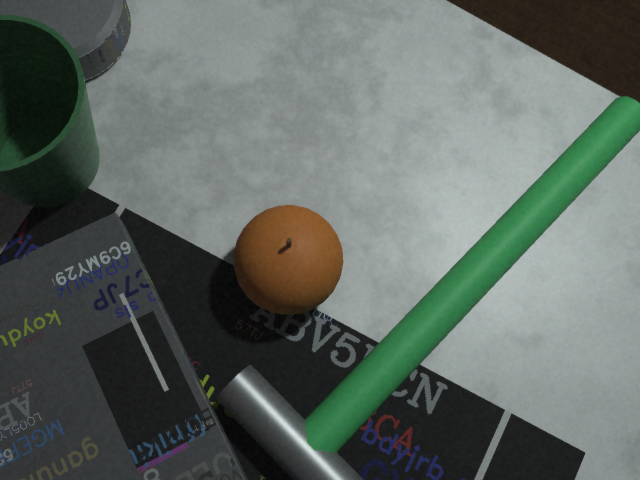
A straight line from the cup at (42, 116) to pixel (315, 436) would be 10 inches long.
From where the picture was taken, pixel (253, 355) is about 17 inches away.
The camera's distance to the cup at (42, 116) comes out to 18 inches.
